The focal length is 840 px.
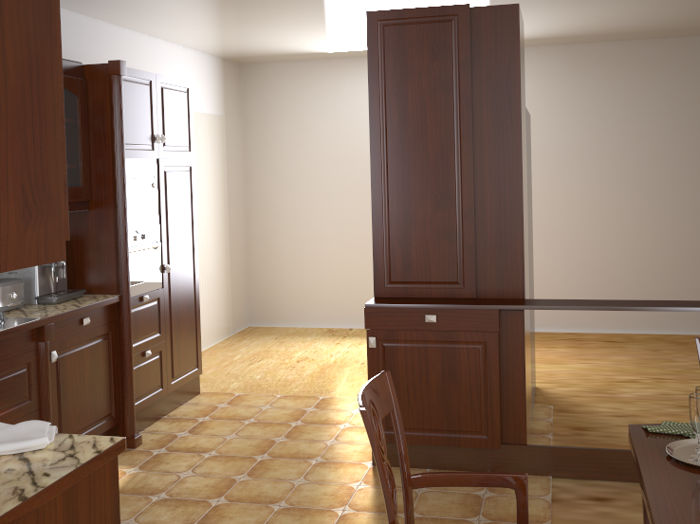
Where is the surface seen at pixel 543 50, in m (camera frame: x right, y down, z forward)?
(1.64, -1.80, 7.03)

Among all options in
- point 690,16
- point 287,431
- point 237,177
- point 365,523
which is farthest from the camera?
point 237,177

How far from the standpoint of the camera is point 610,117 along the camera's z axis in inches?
274

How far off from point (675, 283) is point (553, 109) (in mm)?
1773

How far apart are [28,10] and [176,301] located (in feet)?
11.7

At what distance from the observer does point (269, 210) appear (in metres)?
7.79

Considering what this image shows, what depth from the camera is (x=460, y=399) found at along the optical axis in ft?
12.9

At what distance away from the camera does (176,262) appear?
5.13 meters

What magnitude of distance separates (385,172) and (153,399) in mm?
1948

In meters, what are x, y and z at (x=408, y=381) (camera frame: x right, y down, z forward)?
(0.27, 0.56, 3.98)

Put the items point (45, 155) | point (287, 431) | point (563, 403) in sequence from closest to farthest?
point (45, 155) < point (287, 431) < point (563, 403)

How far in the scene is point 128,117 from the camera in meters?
4.53

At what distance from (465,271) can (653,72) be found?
380 cm

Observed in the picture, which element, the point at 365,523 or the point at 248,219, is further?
the point at 248,219

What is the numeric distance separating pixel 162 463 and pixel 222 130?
12.2 ft

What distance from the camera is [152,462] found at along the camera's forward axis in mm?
4259

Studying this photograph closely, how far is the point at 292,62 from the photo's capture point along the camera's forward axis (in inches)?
298

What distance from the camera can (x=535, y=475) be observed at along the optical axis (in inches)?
155

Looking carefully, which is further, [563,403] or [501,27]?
[563,403]

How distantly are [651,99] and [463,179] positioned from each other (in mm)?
3630

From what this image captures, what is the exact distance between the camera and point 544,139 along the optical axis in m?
7.12

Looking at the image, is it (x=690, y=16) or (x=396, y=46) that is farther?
(x=690, y=16)

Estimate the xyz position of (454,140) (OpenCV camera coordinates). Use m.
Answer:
(0.50, -0.58, 3.97)
